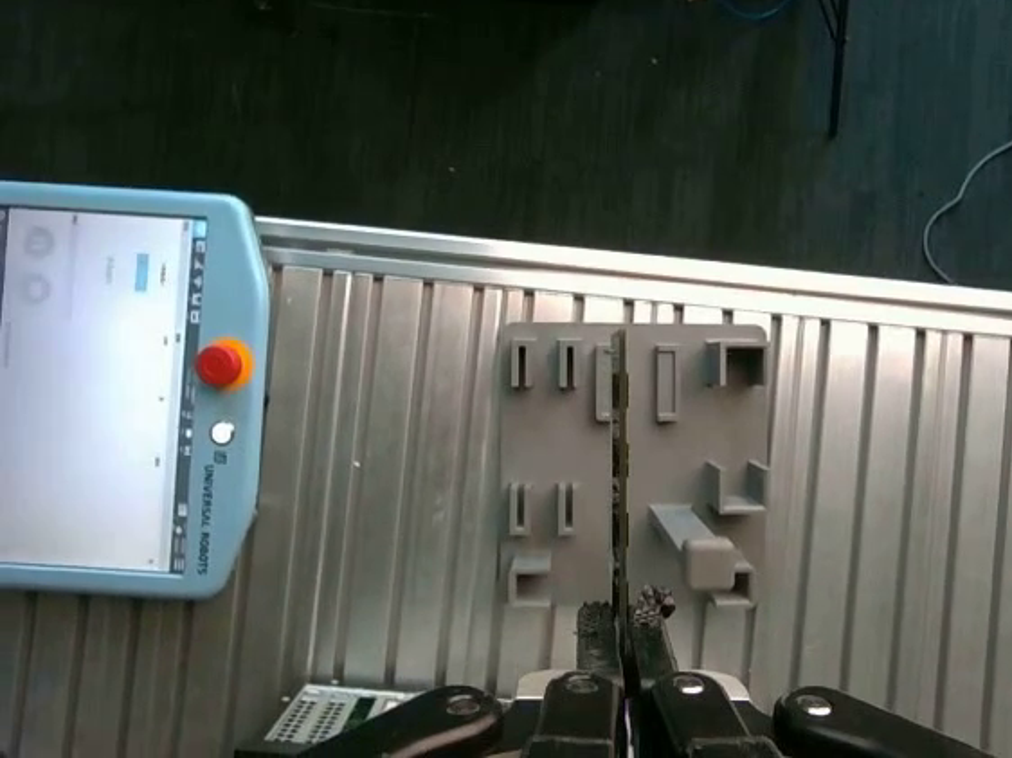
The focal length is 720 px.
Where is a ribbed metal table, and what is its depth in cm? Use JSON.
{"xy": [937, 490], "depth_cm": 57.0}
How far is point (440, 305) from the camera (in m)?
0.561
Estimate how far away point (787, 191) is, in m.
1.392
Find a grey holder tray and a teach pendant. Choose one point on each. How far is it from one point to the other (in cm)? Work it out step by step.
Grey holder tray: pixel (694, 434), depth: about 55.7 cm
Teach pendant: pixel (107, 389), depth: about 51.6 cm
Difference in the image plane: about 43.6 cm
Depth difference = 55.7 - 51.6 = 4.1 cm
Straight-line distance = sqrt(difference in the image plane^2 + depth difference^2) = sqrt(43.6^2 + 4.1^2) = 43.8 cm
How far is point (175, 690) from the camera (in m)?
0.541
